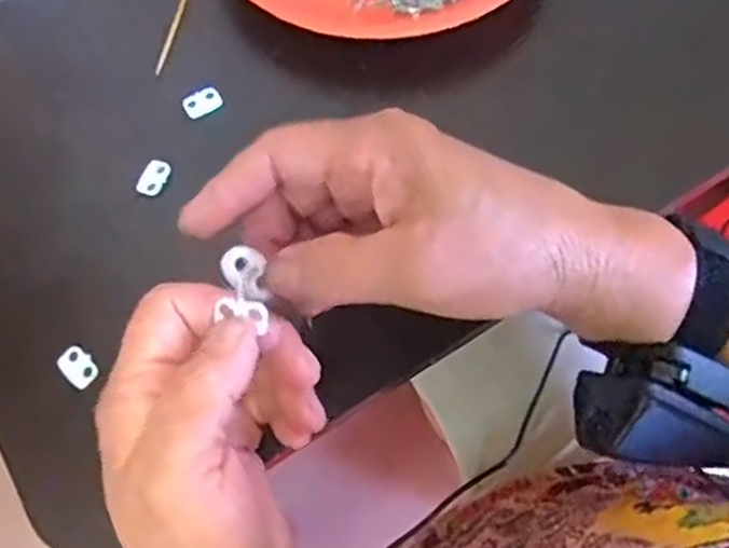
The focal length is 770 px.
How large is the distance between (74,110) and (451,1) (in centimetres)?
20.0

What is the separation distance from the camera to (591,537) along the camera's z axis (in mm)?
294

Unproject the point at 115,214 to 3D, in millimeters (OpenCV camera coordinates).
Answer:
(-120, -29, 372)

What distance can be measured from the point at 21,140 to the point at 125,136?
0.162 feet

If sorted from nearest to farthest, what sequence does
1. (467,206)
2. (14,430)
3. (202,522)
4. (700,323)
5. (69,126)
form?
(202,522)
(467,206)
(700,323)
(14,430)
(69,126)

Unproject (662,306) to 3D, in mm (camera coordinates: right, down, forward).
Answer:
(104, 11, 268)

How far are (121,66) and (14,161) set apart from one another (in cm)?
7.4

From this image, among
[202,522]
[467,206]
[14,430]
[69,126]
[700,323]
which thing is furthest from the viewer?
[69,126]

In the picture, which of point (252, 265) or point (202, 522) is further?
point (252, 265)

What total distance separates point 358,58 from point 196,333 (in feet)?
0.66

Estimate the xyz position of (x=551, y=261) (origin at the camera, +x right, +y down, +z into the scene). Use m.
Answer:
(0.063, -0.004, 0.257)

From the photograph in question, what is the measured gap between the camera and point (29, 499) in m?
0.33

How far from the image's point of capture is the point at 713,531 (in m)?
0.23

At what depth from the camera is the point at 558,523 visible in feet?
1.09

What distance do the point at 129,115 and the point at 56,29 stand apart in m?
0.07

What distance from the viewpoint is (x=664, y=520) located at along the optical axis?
0.26 metres

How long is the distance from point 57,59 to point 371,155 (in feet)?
0.76

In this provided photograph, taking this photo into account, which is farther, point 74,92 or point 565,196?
point 74,92

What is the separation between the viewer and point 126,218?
37.2 centimetres

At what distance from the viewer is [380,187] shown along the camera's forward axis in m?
0.26

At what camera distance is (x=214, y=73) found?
1.318 ft

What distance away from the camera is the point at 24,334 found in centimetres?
34.8

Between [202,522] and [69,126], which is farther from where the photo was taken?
[69,126]
